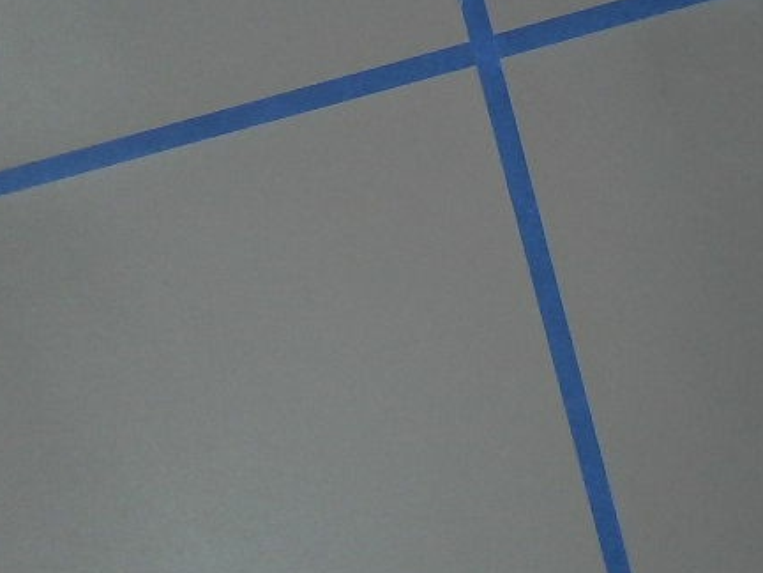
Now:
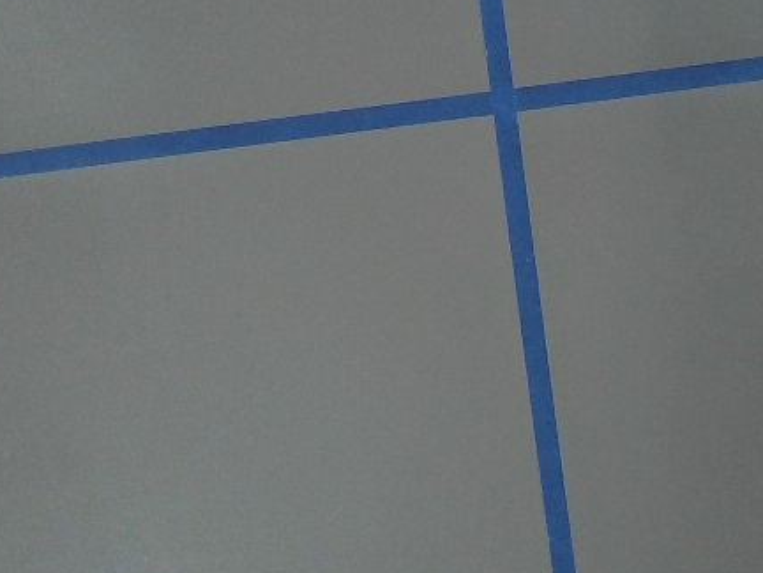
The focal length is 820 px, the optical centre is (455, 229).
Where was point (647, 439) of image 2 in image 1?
[678, 378]
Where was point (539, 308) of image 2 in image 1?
[550, 258]
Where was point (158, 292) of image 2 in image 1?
[164, 292]
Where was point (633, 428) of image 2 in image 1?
[662, 369]
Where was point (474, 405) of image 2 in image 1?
[496, 365]
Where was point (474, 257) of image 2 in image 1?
[476, 215]
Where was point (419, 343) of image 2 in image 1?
[432, 310]
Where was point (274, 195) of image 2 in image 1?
[265, 179]
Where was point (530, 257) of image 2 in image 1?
[534, 207]
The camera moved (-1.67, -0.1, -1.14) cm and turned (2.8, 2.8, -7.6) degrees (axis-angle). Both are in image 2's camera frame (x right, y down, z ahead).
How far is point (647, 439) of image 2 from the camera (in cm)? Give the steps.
In image 1: (678, 378)
Lens distortion: small
Corrected for the turn = (678, 378) rotated by (-2.8, -2.8, 7.6) degrees = (614, 443)
Disparity in x = 614 - 647 = -33 px
Pixels from centre = 614 - 455 = 159 px
Depth = (focal length · move right - pixels from centre · move ahead) / disparity = (820 · (-1.67) - 159 · (-1.14)) / (-33) = (-1369.4 - (-181.26)) / (-33) = -1188.14 / (-33) = 36.0 cm
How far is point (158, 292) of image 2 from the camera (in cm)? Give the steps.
In image 1: (164, 292)
Lens distortion: small
Corrected for the turn = (164, 292) rotated by (-2.8, -2.8, 7.6) degrees = (108, 291)
Disparity in x = 108 - 158 = -50 px
Pixels from centre = 108 - 455 = -347 px
Depth = (focal length · move right - pixels from centre · move ahead) / disparity = (820 · (-1.67) - (-347) · (-1.14)) / (-50) = (-1369.4 - 395.58) / (-50) = -1764.98 / (-50) = 35.3 cm
